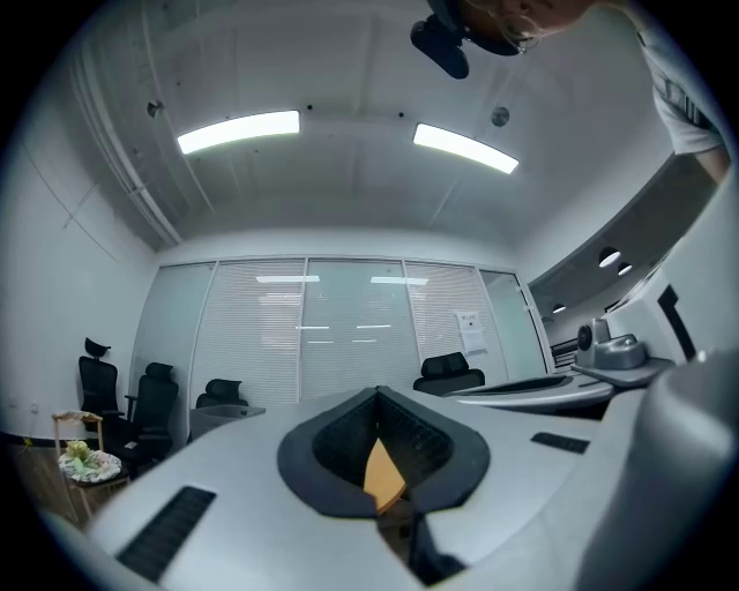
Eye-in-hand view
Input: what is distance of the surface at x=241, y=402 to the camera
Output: 3.2 feet
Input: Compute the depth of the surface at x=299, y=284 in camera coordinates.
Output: 5.4 feet
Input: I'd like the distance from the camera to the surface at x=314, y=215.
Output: 6.8 feet
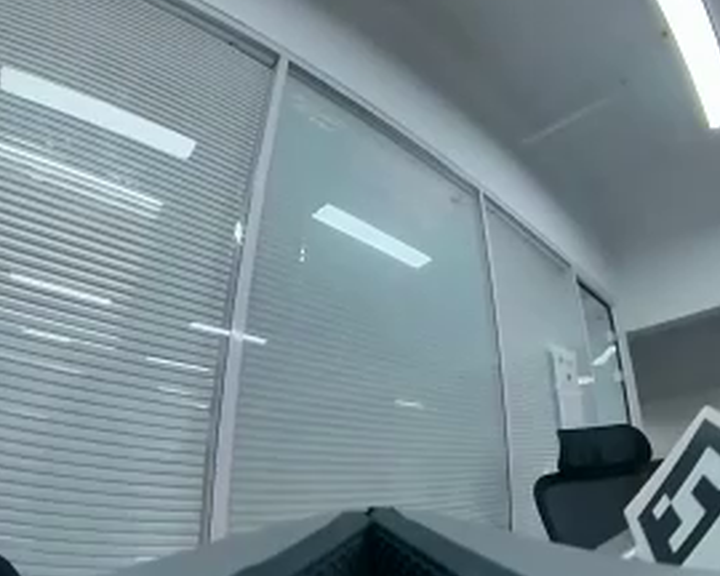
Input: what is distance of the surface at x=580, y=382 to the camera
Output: 6.5 feet
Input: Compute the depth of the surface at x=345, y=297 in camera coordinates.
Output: 3.6 feet
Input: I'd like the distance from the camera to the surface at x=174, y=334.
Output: 2.5 feet
